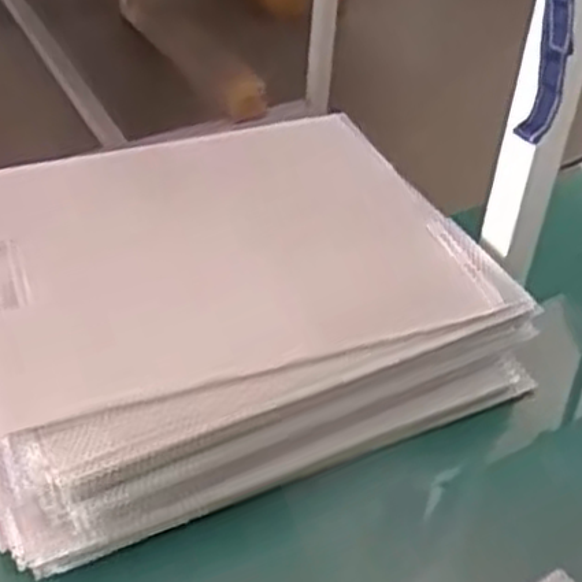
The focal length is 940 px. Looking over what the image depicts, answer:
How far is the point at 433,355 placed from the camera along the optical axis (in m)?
0.62

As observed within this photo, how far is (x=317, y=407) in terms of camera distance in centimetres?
59.4

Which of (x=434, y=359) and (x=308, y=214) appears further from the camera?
(x=308, y=214)

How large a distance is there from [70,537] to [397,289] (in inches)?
11.23

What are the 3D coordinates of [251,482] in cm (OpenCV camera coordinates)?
(-2.4, 11.8, 60.2)

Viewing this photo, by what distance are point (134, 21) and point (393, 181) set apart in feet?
6.99

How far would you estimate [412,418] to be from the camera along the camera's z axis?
0.64 metres

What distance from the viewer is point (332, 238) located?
0.71 meters

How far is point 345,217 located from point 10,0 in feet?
6.58

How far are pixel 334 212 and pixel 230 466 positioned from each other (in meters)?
0.23

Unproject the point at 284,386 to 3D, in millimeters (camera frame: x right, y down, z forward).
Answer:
(-4, 58, 582)

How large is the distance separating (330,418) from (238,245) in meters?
0.18

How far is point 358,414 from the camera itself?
61.7cm

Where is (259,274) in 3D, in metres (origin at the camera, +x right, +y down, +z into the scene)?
(-0.023, -0.013, 0.714)

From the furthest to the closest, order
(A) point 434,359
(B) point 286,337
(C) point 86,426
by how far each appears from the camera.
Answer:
(B) point 286,337 → (A) point 434,359 → (C) point 86,426

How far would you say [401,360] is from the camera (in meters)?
0.61

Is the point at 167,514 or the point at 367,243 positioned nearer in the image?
the point at 167,514

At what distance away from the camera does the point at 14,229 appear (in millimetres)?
748

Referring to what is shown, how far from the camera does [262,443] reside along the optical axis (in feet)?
1.93

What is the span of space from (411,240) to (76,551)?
1.043ft

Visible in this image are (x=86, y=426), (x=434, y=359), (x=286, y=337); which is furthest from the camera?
(x=286, y=337)

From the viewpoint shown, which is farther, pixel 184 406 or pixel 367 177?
pixel 367 177

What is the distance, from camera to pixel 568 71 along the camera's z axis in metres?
0.56
